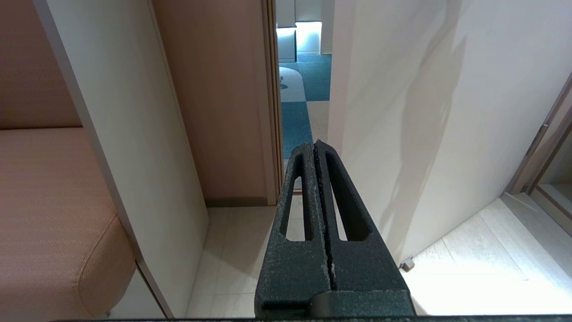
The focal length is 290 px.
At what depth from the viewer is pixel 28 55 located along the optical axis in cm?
80.6

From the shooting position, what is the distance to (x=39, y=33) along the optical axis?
77.2cm

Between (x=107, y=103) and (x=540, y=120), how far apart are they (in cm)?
125.7

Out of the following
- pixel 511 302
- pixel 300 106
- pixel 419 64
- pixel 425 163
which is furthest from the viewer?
pixel 300 106

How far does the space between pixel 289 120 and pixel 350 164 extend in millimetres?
1297

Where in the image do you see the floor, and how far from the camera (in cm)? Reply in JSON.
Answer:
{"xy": [469, 255], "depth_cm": 98.5}

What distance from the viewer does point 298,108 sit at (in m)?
1.892

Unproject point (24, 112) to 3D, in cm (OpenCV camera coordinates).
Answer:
(-83.0, -17.2, 91.3)

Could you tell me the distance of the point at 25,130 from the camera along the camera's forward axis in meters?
0.883

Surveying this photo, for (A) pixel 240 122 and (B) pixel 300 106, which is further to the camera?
(B) pixel 300 106

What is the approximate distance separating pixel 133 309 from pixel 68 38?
68.1 centimetres

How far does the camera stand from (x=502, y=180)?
107.3 cm

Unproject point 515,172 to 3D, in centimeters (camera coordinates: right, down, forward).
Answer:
(88.1, 2.2, 111.1)

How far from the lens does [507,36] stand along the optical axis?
1.930ft

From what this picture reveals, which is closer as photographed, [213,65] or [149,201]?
[149,201]

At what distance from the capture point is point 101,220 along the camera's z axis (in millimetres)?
606

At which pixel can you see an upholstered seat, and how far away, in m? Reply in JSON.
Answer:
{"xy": [49, 201], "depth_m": 0.657}

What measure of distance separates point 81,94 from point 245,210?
0.763 metres

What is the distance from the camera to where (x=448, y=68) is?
1.781 ft
